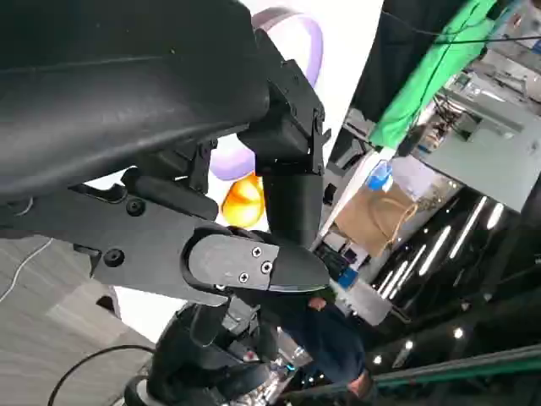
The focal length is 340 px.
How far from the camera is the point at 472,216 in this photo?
15.554ft

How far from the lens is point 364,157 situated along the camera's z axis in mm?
1057

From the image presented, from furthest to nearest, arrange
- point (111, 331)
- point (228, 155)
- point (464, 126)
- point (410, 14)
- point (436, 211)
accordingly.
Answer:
point (436, 211)
point (111, 331)
point (464, 126)
point (410, 14)
point (228, 155)

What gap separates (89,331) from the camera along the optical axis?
1720 mm

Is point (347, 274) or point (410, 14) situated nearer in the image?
point (410, 14)

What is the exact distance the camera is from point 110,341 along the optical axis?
2.02 metres

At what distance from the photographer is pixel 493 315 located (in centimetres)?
335.9

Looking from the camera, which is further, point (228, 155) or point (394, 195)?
point (394, 195)

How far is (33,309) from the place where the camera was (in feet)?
4.16

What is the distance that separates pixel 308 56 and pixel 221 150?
0.486 feet

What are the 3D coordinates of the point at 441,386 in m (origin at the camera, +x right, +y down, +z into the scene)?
(1.736, 1.902, 3.430)

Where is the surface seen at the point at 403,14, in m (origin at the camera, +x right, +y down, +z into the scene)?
(0.268, -0.397, 0.687)

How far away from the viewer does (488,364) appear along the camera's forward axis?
2933 millimetres

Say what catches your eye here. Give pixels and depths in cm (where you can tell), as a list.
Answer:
- plate [296, 33]: 33.9 cm
- bread roll [243, 199]: 48.0 cm
- person [330, 339]

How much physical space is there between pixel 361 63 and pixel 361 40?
0.07 metres

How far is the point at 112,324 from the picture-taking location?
1905 mm

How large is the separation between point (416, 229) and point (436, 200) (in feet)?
2.07

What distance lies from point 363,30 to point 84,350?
2.07 meters
